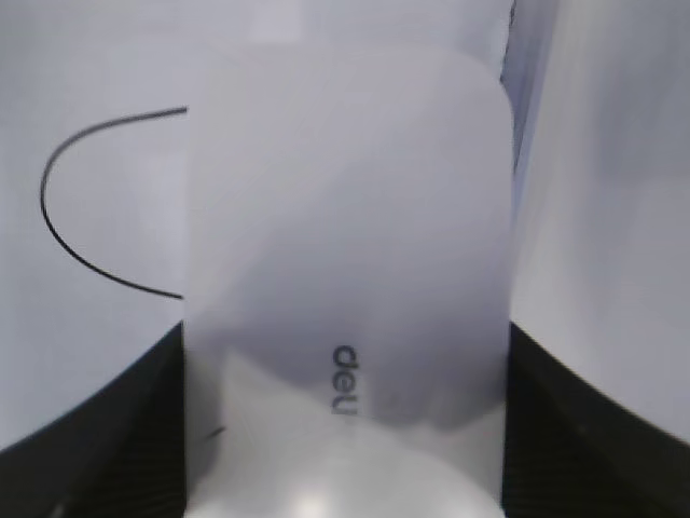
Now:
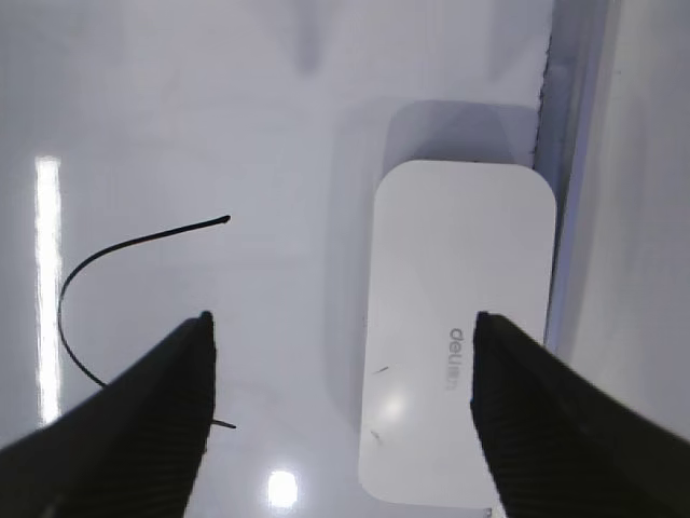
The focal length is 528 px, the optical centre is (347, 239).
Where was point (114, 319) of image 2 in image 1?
[100, 195]
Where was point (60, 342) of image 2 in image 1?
[42, 215]
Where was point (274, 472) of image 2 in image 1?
hidden
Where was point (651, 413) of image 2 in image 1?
[591, 311]
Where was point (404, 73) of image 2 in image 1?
out of view
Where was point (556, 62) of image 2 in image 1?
out of view
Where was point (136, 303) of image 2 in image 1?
[124, 179]
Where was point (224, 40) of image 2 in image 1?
out of view
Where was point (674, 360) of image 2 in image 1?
[613, 263]
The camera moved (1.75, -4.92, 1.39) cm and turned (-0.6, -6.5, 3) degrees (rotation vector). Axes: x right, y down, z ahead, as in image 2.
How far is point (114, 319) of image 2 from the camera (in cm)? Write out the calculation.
Same point in image 1: (100, 195)
Lens distortion: small
Corrected for the turn = (100, 195) rotated by (0.6, 6.5, -3) degrees = (167, 202)
Parallax in y = 202 - 319 = -117 px
Pixels from centre = 202 - 239 = -37 px
Depth = (focal length * move down - pixels from centre * move ahead) / parallax = (528 * (-4.92) - (-37) * 1.39) / (-117) = (-2597.76 - (-51.43)) / (-117) = -2546.33 / (-117) = 21.8 cm
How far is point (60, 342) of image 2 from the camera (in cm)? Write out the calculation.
Same point in image 1: (42, 215)
Lens distortion: small
Corrected for the turn = (42, 215) rotated by (0.6, 6.5, -3) degrees = (116, 225)
Parallax in y = 225 - 342 = -117 px
Pixels from centre = 225 - 239 = -14 px
Depth = (focal length * move down - pixels from centre * move ahead) / parallax = (528 * (-4.92) - (-14) * 1.39) / (-117) = (-2597.76 - (-19.46)) / (-117) = -2578.3 / (-117) = 22.0 cm
